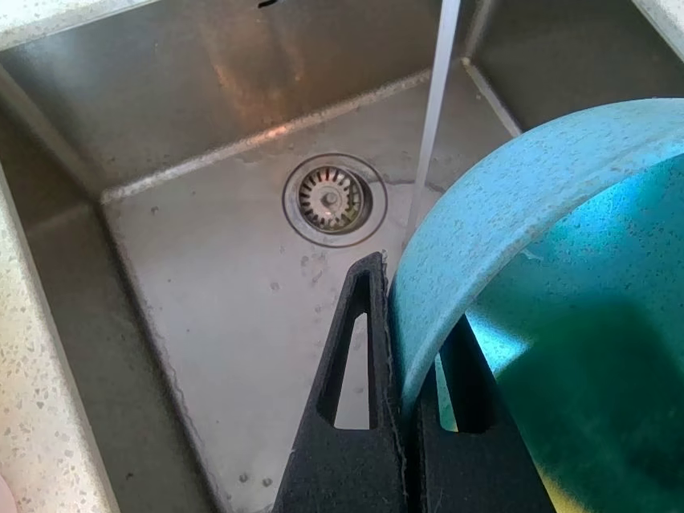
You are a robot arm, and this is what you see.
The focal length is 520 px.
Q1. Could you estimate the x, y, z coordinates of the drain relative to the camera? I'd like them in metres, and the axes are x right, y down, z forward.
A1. (0.002, -0.114, 0.614)

